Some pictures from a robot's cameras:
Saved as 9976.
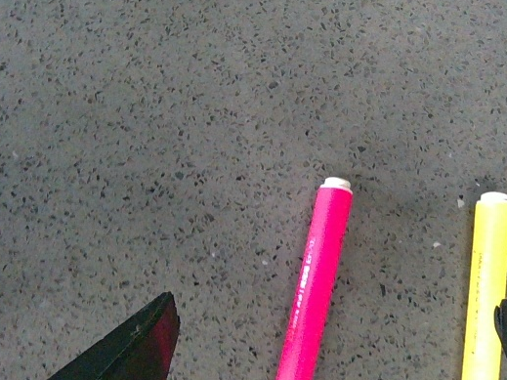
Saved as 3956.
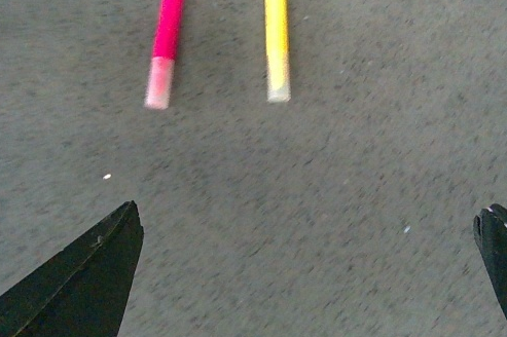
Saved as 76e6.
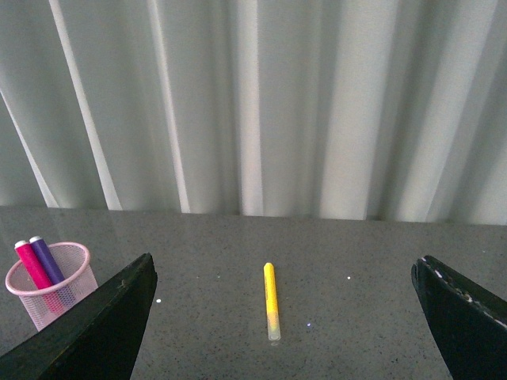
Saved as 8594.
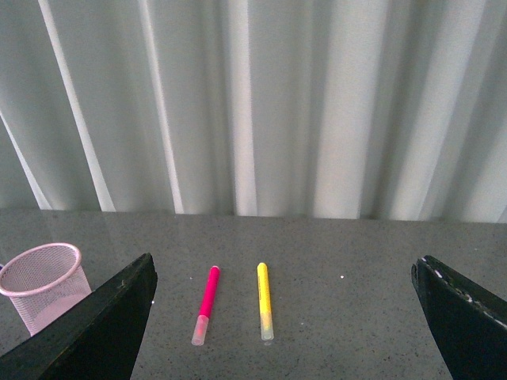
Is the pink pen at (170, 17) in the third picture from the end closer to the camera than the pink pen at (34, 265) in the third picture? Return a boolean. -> true
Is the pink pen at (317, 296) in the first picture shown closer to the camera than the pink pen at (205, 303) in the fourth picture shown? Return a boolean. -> true
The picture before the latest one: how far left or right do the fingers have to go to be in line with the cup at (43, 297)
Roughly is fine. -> 24 cm left
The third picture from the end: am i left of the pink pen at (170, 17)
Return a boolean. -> false
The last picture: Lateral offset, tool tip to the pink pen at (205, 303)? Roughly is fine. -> 8 cm left
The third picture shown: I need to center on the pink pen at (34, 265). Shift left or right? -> left
